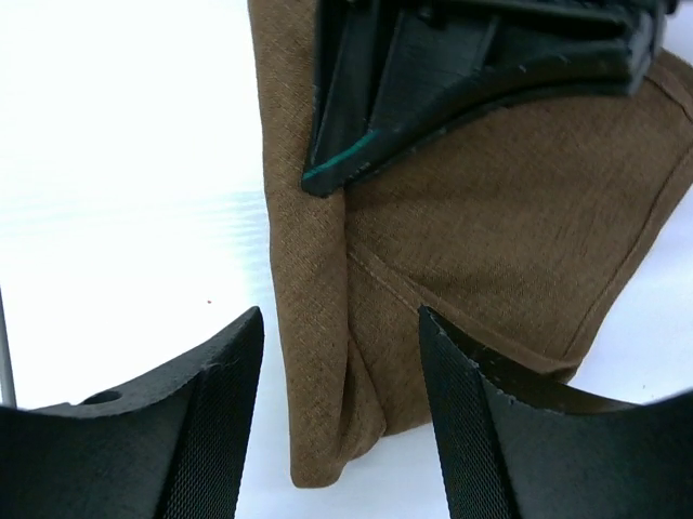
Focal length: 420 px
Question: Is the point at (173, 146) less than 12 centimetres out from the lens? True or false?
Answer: false

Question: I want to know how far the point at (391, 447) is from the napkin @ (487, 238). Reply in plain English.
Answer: The segment joining the point at (391, 447) and the napkin @ (487, 238) has a length of 11.7 centimetres.

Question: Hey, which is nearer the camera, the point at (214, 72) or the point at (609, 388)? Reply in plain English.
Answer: In this photo, of the point at (214, 72) and the point at (609, 388), the one closer to the camera is the point at (214, 72).

